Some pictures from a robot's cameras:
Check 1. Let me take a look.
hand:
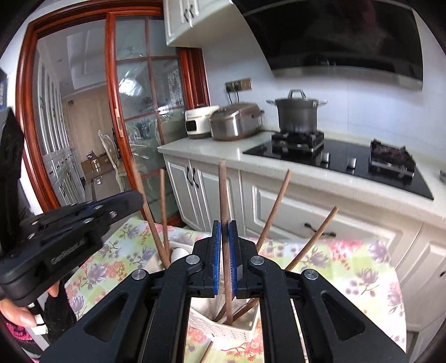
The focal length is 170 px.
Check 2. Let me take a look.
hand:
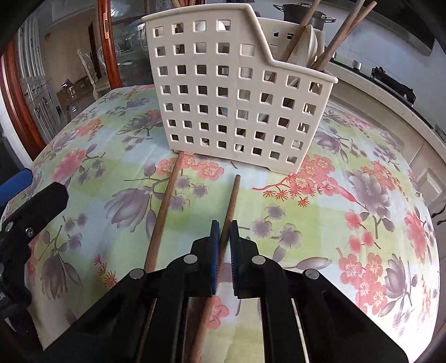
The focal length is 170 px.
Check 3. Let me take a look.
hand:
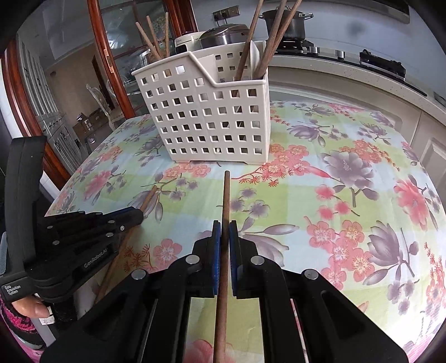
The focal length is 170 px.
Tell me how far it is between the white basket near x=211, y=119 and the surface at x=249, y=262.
about 15.3 centimetres
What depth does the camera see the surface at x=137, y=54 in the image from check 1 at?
about 97.4 centimetres
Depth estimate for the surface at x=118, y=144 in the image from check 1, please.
about 110.7 centimetres
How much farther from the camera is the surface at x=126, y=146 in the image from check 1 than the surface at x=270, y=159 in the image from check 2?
96.4 centimetres
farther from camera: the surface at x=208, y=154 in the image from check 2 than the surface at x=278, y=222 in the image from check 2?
yes
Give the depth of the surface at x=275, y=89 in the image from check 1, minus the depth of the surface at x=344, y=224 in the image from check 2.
84.9 centimetres
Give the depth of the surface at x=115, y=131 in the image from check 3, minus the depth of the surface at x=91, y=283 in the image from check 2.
37.2 centimetres
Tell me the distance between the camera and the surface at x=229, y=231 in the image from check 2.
about 12.2 centimetres
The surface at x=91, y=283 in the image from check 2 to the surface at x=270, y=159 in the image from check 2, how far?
about 19.8 centimetres
